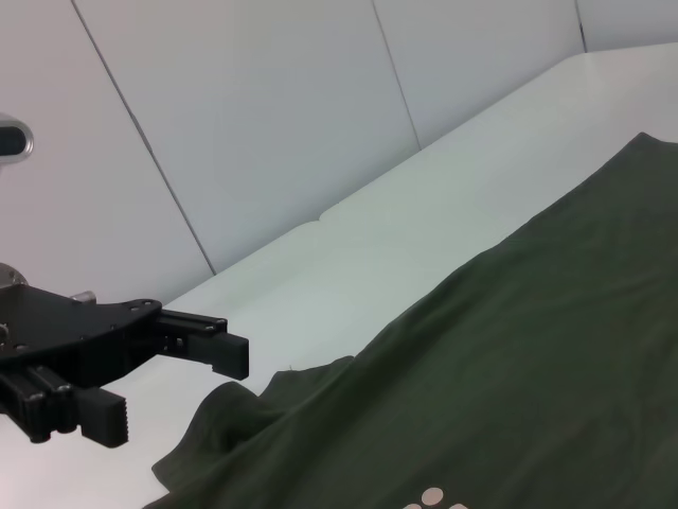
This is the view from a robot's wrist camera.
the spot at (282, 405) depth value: 53.2 cm
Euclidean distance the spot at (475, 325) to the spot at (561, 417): 13.3 cm
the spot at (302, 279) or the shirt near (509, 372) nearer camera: the shirt near (509, 372)
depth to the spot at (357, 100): 95.0 cm
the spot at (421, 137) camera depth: 102.7 cm
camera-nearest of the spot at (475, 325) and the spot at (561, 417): the spot at (561, 417)
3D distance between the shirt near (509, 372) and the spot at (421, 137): 62.9 cm
